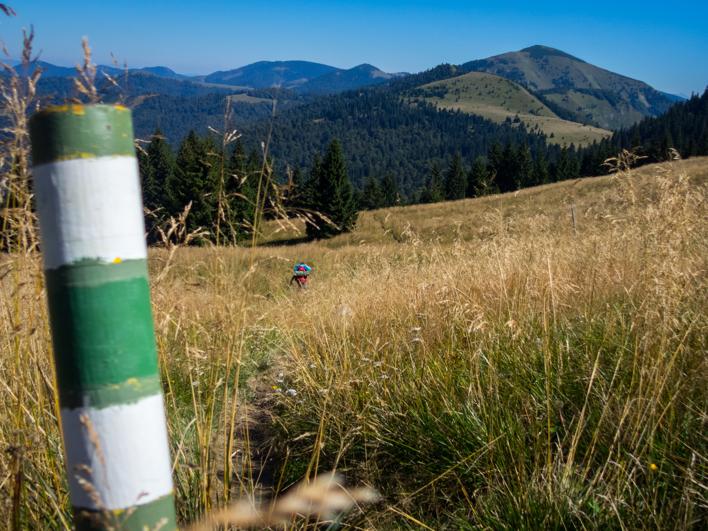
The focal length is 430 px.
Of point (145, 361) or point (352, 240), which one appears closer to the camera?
point (145, 361)

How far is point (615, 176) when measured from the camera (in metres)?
2.79

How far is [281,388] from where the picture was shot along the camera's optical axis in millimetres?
3043

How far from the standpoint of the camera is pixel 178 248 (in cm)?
170

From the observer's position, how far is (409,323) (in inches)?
118

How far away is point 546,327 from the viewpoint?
6.45 feet

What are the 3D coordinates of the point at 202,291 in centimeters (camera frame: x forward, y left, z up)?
(235, 84, -14)

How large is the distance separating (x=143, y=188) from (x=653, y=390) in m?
52.7

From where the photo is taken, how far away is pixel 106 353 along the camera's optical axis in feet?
2.22

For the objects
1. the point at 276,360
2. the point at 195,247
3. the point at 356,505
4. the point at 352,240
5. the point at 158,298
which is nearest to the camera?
the point at 356,505

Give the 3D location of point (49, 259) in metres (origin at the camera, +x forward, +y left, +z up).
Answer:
(0.67, 0.48, 0.01)

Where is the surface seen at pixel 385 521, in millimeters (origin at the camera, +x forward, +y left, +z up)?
(1626, -120, -974)

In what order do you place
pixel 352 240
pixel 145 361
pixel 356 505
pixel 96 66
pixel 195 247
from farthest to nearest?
pixel 352 240 > pixel 195 247 > pixel 356 505 > pixel 96 66 > pixel 145 361

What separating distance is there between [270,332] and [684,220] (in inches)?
144

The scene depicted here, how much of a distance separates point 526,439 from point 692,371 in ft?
2.21

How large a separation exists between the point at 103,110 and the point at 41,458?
1511 mm

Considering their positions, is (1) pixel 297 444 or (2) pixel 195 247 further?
(2) pixel 195 247

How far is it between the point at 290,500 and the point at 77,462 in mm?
910

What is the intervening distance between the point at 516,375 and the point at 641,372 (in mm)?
600

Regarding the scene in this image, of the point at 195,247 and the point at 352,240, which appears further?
the point at 352,240

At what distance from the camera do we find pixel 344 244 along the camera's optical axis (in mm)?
23666

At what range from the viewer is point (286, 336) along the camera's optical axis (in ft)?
10.6

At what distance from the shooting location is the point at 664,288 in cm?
181
